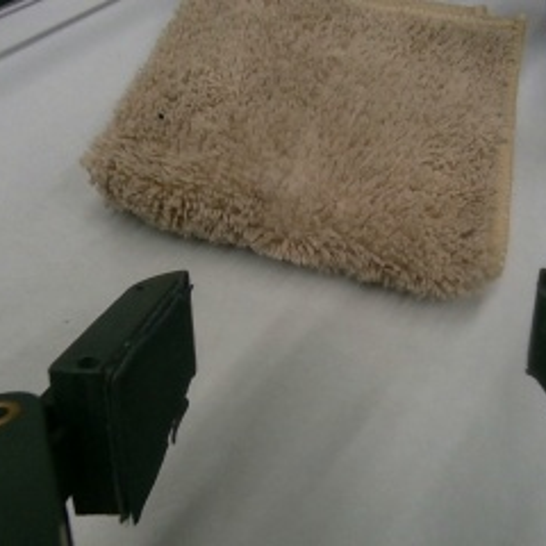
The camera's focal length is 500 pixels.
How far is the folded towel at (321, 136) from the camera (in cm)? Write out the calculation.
True size: about 12.9 cm
Edges: (114, 111), (511, 159)
Size in the image = sqrt((511 - 114)^2 + (159 - 111)^2) = 400 px
Distance = focal length * true size / size in the image = 500 * 12.9 / 400 = 16.1 cm
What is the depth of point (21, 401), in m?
0.061
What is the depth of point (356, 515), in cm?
12.2
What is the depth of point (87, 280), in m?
0.144
